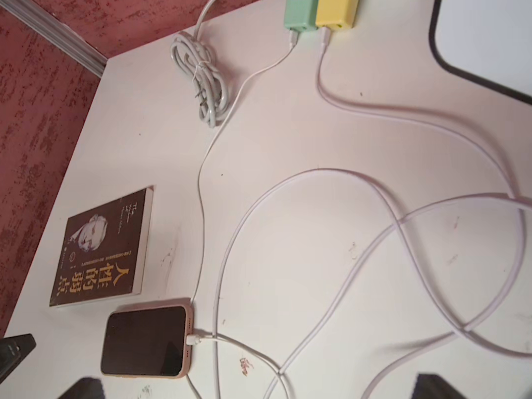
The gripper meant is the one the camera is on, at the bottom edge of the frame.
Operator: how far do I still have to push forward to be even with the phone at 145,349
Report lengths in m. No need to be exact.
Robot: 0.23 meters ahead.
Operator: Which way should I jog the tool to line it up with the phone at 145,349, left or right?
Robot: The answer is left.
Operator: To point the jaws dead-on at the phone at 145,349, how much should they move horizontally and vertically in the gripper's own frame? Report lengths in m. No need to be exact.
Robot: Move 0.13 meters to the left and 0.24 meters down.
